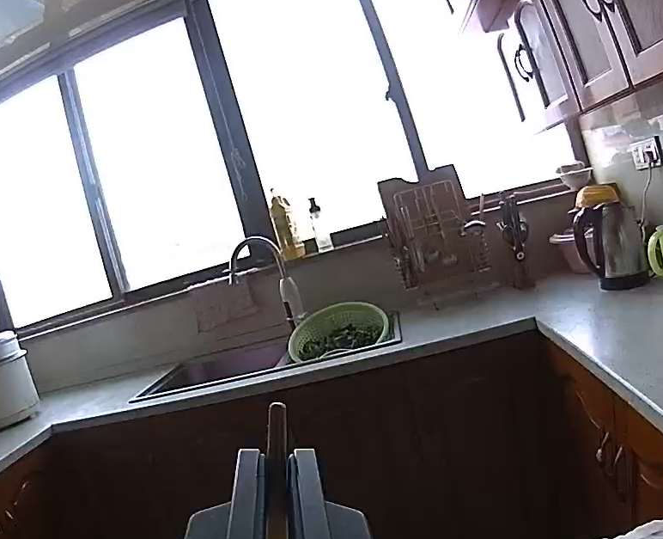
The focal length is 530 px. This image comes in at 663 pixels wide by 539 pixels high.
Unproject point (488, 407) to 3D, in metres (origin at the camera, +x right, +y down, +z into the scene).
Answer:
(0.402, 0.339, 1.267)

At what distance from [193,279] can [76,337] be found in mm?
557

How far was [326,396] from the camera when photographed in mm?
1315

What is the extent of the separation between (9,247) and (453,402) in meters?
2.084

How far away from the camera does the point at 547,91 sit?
1423 millimetres

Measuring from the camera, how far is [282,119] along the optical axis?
2.032 m

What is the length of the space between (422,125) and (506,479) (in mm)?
1307

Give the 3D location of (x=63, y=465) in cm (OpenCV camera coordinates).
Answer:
(-82.2, 59.7, 140.6)

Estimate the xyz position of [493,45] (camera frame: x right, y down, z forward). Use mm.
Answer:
(599, -818, 1743)

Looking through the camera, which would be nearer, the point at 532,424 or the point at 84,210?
the point at 532,424

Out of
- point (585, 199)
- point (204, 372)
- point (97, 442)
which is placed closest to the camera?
point (97, 442)

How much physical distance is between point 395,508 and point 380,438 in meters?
0.216

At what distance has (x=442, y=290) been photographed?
1660 millimetres

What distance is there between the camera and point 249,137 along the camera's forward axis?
6.726 ft

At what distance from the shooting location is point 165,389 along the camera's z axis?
5.169 feet

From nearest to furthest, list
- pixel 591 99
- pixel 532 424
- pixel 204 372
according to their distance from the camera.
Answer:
pixel 591 99, pixel 532 424, pixel 204 372

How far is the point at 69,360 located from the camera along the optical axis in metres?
2.008

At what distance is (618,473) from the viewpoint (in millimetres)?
794

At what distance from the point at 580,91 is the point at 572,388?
722 millimetres

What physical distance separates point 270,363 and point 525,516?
898 millimetres

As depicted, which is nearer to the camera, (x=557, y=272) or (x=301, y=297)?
(x=557, y=272)

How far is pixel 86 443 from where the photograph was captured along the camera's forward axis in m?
1.390

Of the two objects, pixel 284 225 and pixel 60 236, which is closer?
pixel 284 225
